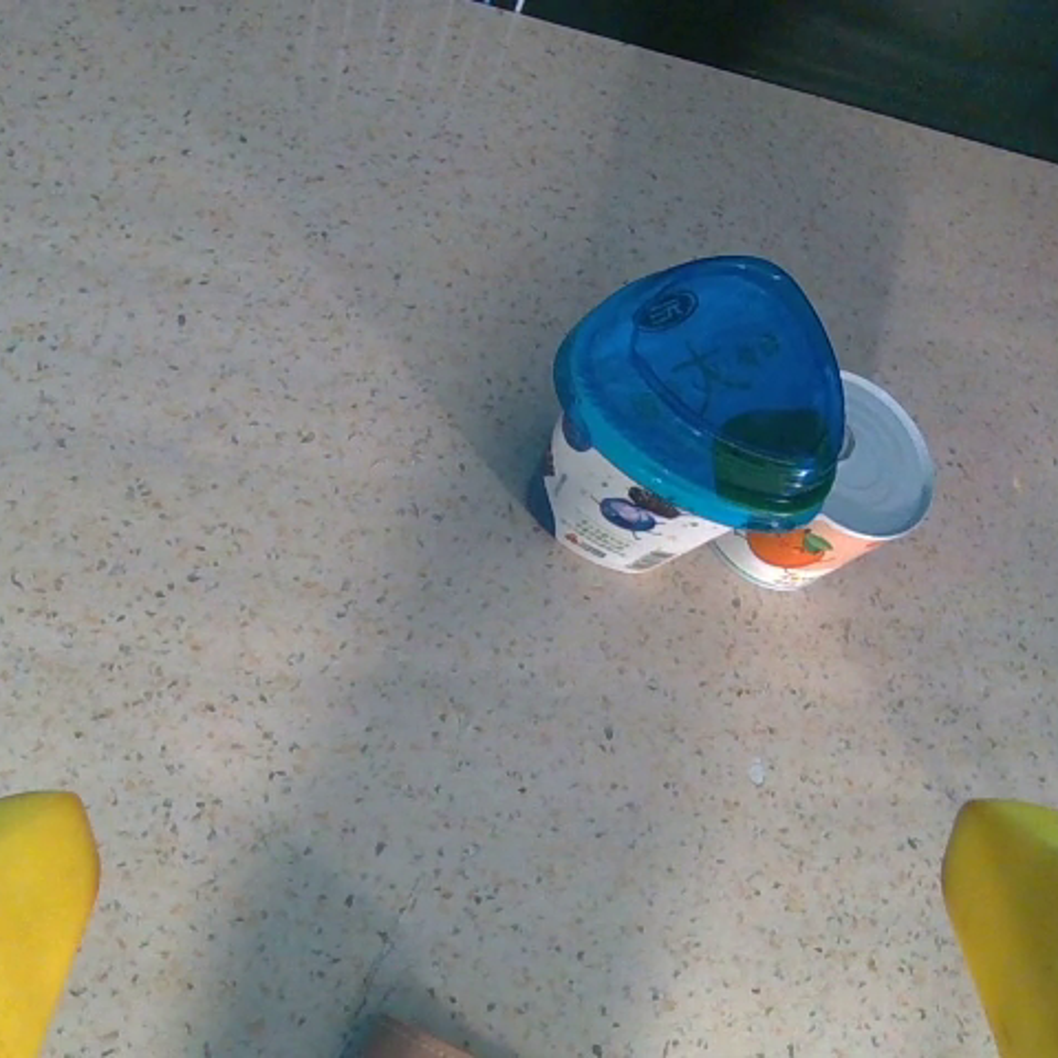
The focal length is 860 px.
How far should the jaws open to grab the blue lid?
(1) 46 millimeters
(2) 92 millimeters
-> 2
how far away is the blue lid from the camera in this shot
(1) 125 millimeters
(2) 266 millimeters
(3) 59 millimeters
-> 2
